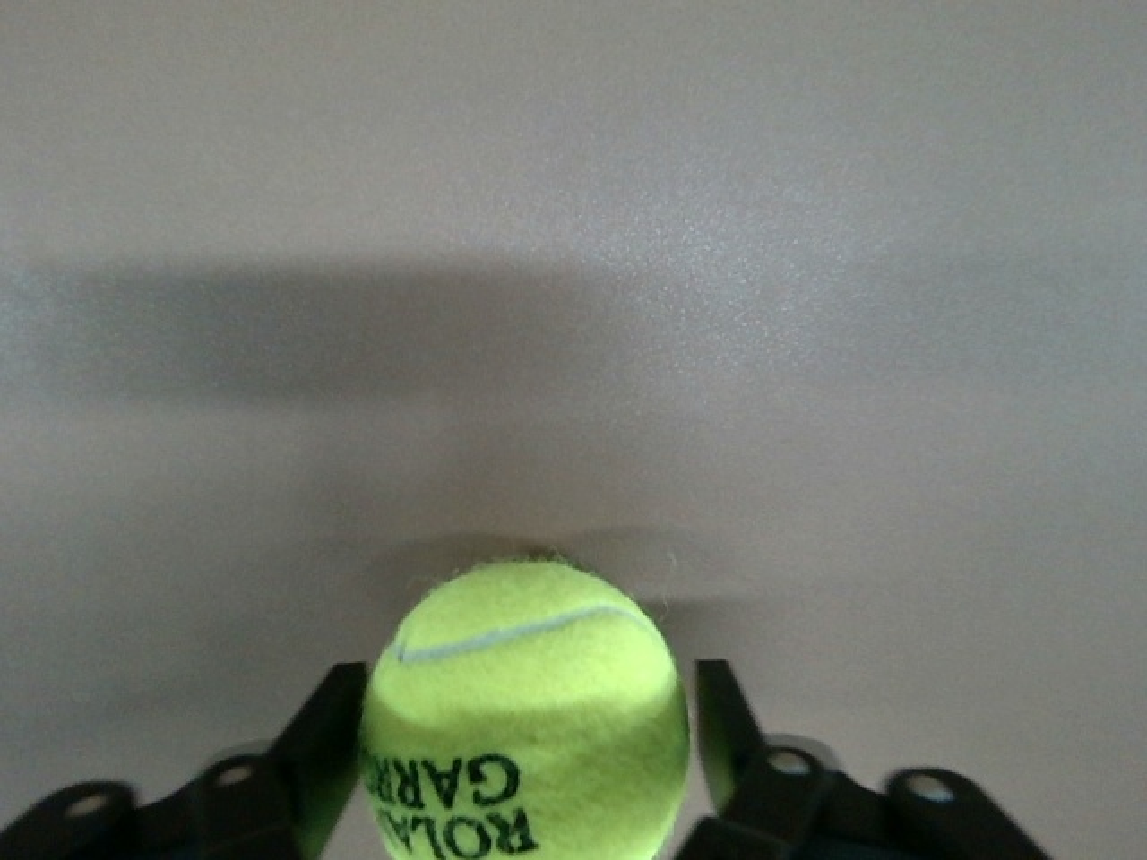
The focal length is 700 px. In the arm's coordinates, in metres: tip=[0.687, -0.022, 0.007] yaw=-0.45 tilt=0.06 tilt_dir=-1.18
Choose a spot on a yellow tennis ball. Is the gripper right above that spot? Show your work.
Yellow tennis ball: pixel (527, 724)
Where the gripper would land: (531, 685)
Offset right in the image ≈ 0.001 m
Offset up in the image ≈ 0.019 m (as if seen from straight overhead; perspective puts the point's pixel below the landing spot)
Image right, in the arm's axes = (cos(yaw), sin(yaw)) = (cos(-0.45), sin(-0.45)) = (0.900, -0.435)
Image up, in the arm's axes = (-sin(yaw), cos(yaw)) = (0.435, 0.900)
Move = offset right * image right + offset up * image up = 0.001 * (0.900, -0.435) + 0.019 * (0.435, 0.900) = (0.009, 0.017) m
Target = tip + move = (0.687, -0.022) + (0.009, 0.017) = (0.696, -0.005) m
Length of the move = sqrt(0.009^2 + 0.017^2) = 0.019 m
Lined up (within 0.02 m)? 0.019 < 0.02, so yes
